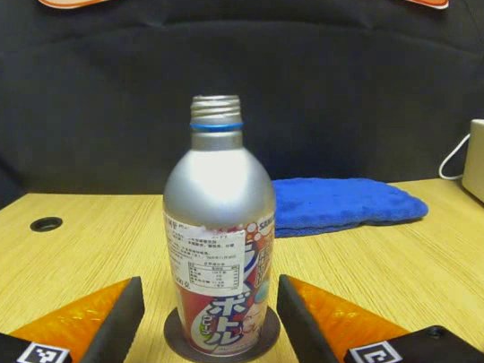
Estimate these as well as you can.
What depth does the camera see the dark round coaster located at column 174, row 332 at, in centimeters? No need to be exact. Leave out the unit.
17

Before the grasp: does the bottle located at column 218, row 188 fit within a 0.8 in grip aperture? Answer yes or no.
No.

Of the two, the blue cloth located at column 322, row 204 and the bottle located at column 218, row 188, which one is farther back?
blue cloth

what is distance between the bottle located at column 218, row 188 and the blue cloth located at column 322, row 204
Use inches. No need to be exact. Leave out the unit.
10

